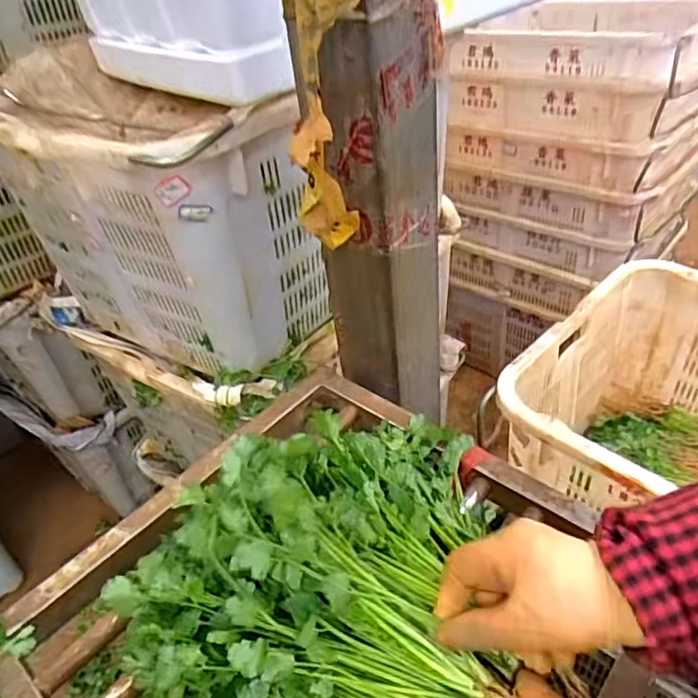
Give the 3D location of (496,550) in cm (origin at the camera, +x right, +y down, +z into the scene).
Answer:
(9.1, 12.4, 34.1)

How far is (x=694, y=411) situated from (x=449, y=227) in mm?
612

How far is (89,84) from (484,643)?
101.0 cm

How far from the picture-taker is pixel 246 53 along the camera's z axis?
658 millimetres

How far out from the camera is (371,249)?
0.610 meters

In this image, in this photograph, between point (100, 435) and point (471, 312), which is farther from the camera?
point (471, 312)

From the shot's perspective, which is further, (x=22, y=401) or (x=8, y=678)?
(x=22, y=401)

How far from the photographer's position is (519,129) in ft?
5.035

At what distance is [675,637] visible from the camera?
29.1 cm

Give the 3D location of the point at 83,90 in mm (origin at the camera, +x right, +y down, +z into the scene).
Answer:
(-430, -418, 959)

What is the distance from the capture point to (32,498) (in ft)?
5.629

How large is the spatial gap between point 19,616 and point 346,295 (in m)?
0.460

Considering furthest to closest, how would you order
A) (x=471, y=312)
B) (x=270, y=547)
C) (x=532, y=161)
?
(x=471, y=312)
(x=532, y=161)
(x=270, y=547)

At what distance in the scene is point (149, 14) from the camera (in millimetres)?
742

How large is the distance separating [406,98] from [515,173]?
115.2cm

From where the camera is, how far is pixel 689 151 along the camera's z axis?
5.152ft

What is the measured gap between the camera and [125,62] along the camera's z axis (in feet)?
2.900

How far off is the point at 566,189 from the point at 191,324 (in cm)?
110.8

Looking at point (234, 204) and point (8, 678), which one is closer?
point (8, 678)

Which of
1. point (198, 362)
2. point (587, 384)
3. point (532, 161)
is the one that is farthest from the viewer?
point (532, 161)

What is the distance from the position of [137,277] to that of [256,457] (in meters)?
0.439

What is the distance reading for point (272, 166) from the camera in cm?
70.5

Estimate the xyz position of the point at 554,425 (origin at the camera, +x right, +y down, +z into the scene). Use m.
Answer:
(0.271, 0.102, 0.733)
